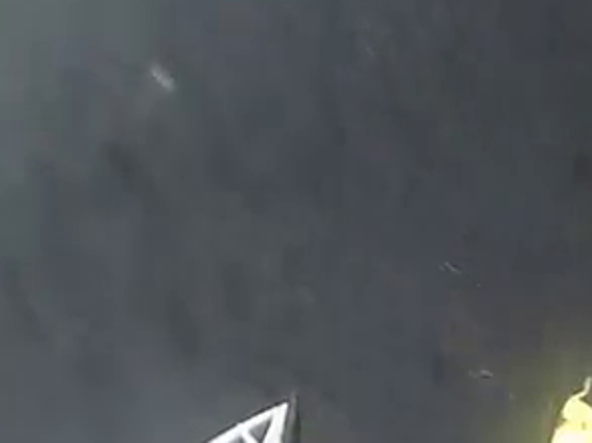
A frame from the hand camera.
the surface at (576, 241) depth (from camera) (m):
0.24
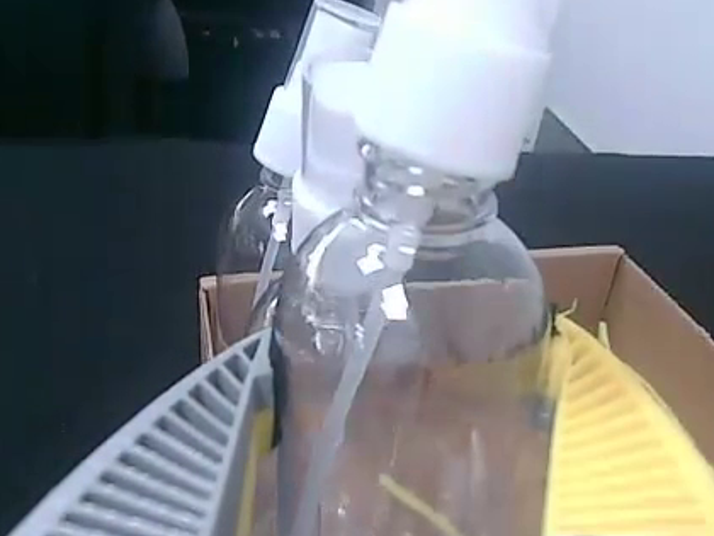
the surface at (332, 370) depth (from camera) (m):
0.11
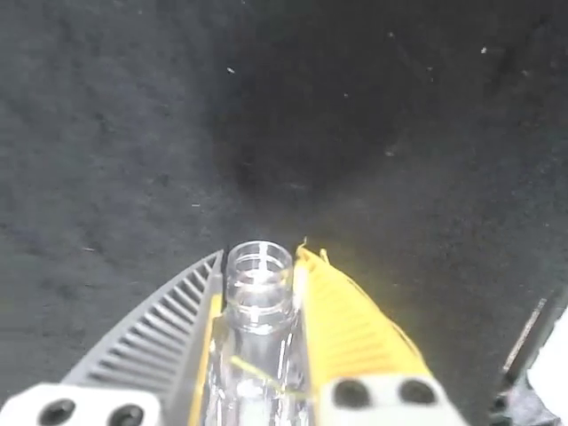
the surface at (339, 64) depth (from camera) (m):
0.13
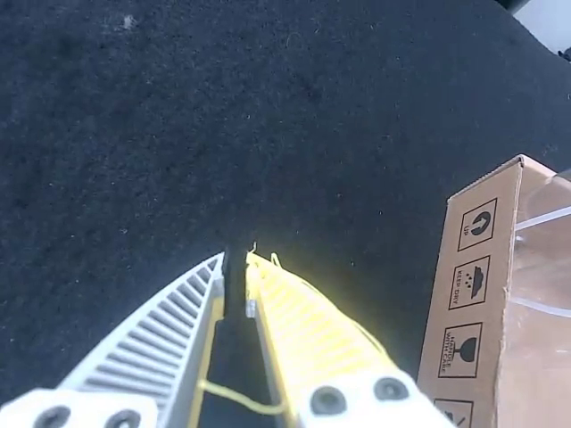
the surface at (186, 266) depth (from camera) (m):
0.18
